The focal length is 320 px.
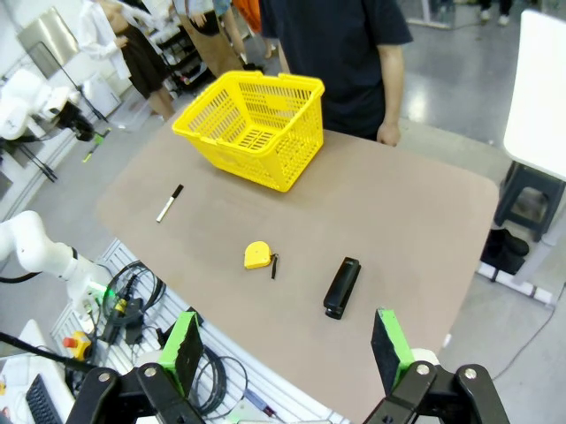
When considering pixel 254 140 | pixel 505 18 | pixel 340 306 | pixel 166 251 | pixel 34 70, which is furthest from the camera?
pixel 34 70

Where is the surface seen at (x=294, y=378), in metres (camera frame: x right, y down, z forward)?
(0.023, 0.299, 0.555)

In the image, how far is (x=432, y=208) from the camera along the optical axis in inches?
25.64

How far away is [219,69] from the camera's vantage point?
2.177 metres

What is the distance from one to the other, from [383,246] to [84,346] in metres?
0.956

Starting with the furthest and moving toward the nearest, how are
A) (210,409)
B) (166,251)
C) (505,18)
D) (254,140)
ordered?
(505,18), (254,140), (166,251), (210,409)

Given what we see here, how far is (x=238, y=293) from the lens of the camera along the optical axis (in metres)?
0.692

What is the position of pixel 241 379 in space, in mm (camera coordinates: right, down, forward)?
(-101, 395, 723)

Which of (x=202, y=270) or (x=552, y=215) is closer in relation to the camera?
(x=202, y=270)

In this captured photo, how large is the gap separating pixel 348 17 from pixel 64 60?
14.440 feet

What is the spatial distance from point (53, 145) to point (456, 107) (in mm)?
4693

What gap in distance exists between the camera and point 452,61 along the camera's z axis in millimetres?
2299

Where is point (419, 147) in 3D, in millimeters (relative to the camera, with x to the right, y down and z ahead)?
(888, -468, 1921)

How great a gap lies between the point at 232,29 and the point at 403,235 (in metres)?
2.786

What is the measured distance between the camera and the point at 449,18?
2630 mm

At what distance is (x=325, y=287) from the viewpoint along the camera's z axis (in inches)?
25.06

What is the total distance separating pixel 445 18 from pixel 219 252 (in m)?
3.463

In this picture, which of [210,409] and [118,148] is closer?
[210,409]

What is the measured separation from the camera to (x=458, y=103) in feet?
6.648

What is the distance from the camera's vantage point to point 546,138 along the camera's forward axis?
0.649 metres

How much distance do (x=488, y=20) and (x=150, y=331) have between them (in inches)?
159.67

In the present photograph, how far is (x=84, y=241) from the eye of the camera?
2476 millimetres

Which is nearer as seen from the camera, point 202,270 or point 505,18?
point 202,270
